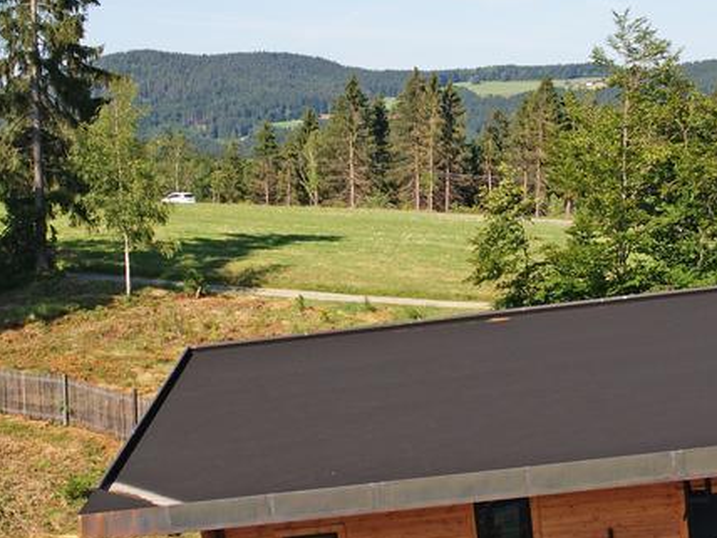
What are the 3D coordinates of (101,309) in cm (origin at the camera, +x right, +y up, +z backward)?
(-1017, -158, -4647)

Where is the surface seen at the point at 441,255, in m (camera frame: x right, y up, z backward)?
(4.56, 0.75, -65.88)

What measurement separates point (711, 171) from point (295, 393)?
19.2m

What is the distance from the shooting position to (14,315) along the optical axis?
4567 centimetres

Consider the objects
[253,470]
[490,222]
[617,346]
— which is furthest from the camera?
[490,222]

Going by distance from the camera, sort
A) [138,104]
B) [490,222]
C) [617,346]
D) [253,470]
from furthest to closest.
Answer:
[138,104] > [490,222] > [617,346] > [253,470]

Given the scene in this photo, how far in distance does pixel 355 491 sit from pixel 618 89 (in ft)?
85.4

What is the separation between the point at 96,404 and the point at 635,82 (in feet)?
63.8

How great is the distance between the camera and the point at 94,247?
2416 inches

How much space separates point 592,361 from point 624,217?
16080 mm

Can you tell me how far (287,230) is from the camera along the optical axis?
7750 cm

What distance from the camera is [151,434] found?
1883cm

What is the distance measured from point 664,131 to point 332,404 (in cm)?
2102

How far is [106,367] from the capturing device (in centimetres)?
3937

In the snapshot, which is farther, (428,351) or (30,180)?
(30,180)

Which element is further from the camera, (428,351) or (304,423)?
(428,351)

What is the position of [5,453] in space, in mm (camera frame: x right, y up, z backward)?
(-9689, -5056, -32240)

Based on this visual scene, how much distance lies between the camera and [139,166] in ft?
151

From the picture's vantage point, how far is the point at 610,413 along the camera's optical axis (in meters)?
17.2

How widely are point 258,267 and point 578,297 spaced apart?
923 inches

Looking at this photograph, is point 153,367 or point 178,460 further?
point 153,367

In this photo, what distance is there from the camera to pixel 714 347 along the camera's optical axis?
65.4 ft

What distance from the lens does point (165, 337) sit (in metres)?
42.7
